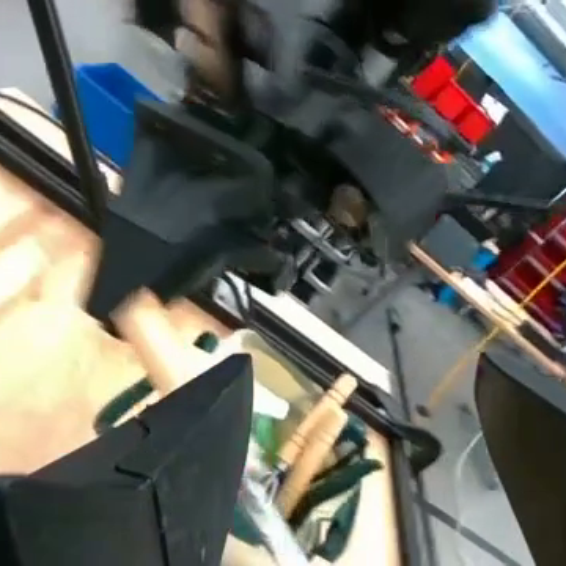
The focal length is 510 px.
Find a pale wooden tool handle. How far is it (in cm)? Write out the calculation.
Pixel: (332, 401)
Endpoints: (280, 464), (354, 377)
Size in the image = √((354 - 280)² + (464 - 377)²) = 114 px
Actual size ≈ 9.5 cm
Depth = focal length × actual size / size in the image = 510 × 9.5 / 114 = 42.5 cm
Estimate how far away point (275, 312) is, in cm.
78.1
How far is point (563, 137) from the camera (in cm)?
486.9
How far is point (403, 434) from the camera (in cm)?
74.2
